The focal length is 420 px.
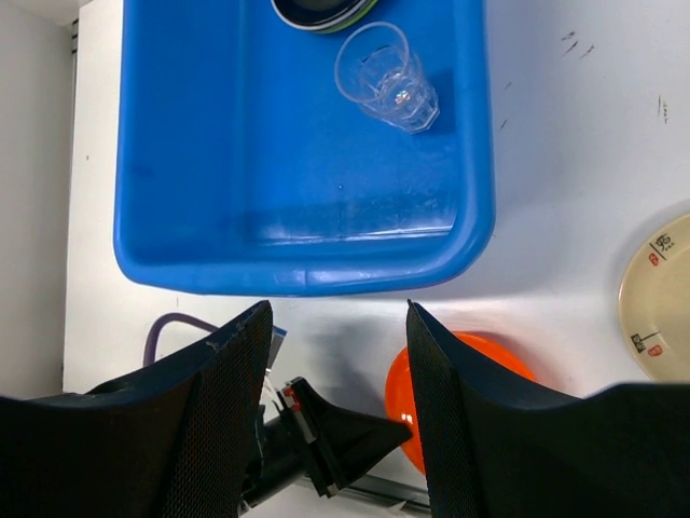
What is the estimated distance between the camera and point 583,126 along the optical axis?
0.348m

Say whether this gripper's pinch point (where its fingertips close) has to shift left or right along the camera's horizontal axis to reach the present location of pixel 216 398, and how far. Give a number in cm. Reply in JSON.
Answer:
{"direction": "left", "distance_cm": 2.4}

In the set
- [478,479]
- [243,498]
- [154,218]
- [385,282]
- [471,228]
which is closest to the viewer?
[478,479]

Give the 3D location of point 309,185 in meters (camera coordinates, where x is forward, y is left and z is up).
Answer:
(0.483, 0.051, 0.081)

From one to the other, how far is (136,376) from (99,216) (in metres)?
0.733

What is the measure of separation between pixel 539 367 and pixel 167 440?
13.72 inches

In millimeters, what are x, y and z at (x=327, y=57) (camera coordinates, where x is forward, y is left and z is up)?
(479, 31, 225)

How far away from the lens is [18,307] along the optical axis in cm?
73.3

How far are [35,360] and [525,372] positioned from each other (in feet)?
2.695

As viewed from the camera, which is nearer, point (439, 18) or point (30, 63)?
point (439, 18)

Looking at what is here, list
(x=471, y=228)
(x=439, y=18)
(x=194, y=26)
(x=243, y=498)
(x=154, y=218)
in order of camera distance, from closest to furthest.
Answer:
(x=471, y=228) < (x=243, y=498) < (x=439, y=18) < (x=154, y=218) < (x=194, y=26)

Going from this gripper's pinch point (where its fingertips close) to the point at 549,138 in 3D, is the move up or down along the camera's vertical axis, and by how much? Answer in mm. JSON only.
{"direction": "up", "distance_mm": 120}

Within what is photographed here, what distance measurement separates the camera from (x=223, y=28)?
20.45 inches

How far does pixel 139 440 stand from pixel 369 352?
0.388 metres

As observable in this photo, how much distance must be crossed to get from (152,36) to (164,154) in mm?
127

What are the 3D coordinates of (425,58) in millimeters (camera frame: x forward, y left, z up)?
(419, -71, 196)

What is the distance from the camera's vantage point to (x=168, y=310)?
601 millimetres

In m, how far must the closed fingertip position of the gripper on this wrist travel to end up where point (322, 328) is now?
0.326

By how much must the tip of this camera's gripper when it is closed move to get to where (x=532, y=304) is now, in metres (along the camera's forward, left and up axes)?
(0.212, -0.158, -0.023)

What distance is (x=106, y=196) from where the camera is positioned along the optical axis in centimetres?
69.6

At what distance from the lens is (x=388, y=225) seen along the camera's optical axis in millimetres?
430

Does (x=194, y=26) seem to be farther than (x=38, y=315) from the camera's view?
No

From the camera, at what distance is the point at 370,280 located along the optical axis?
27.6 cm

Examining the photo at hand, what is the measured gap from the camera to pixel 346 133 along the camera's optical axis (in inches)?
18.19

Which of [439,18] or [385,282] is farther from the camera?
[439,18]

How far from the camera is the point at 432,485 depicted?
0.098 m

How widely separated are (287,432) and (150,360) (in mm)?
356
